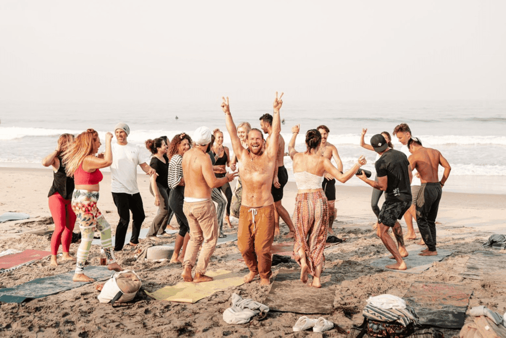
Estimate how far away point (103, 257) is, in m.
6.609
